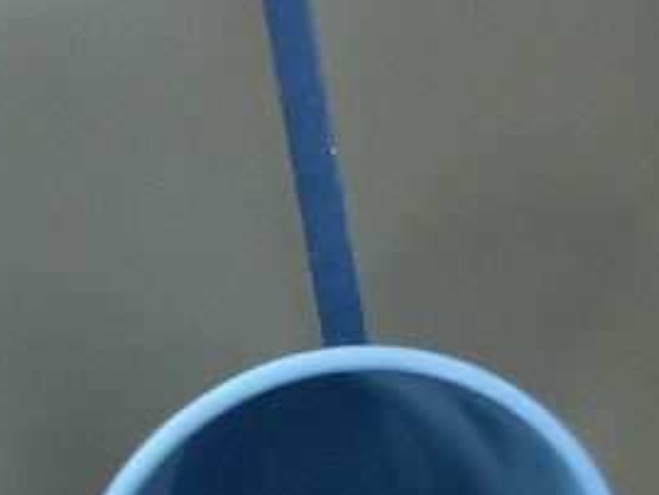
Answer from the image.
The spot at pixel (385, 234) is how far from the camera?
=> ~11.2 inches
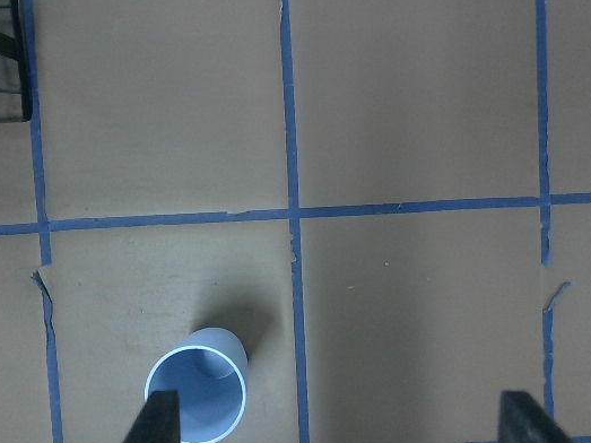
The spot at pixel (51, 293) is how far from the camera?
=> ~19.9 inches
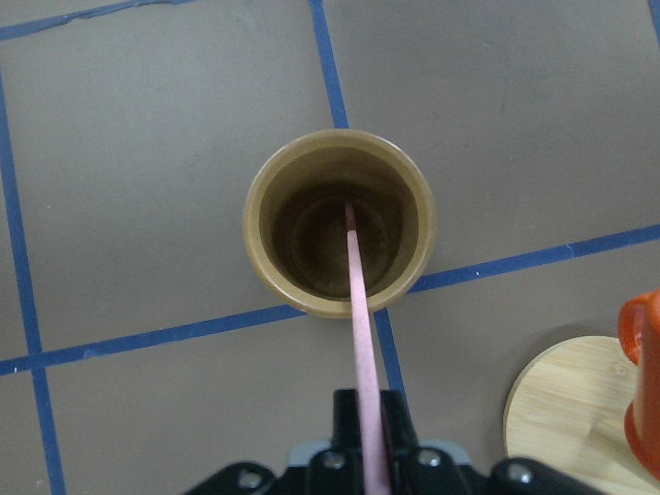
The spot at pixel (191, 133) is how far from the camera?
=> ~13.3 inches
